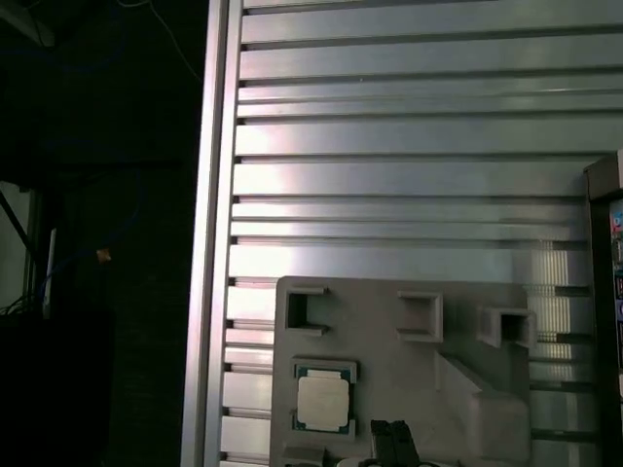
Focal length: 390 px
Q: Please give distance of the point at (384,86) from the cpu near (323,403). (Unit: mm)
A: Best guess: 291 mm.
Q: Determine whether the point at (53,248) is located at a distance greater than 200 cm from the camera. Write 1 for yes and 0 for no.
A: 0
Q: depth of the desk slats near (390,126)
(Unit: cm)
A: 35.7 cm, roughly.
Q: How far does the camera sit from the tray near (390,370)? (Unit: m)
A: It's about 0.332 m away.
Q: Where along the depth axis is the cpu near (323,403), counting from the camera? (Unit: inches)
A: That's 12.7 in.
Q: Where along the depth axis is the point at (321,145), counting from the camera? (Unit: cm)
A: About 36.4 cm from the camera.
